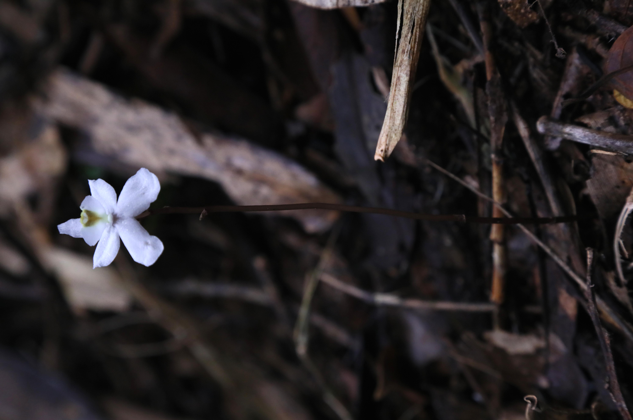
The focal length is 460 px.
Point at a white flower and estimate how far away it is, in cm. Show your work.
Position in the image: (118, 219)
Opposite edges: (92, 264), (156, 176)
Apparent size = sqrt((156 - 92)^2 + (264 - 176)^2) = 109 px
True size: about 1.5 cm
Distance = focal length * true size / apparent size = 460 * 1.5 / 109 = 6.3 cm
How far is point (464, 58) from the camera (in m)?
0.076
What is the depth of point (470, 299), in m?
0.092
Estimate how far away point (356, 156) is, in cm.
9.4
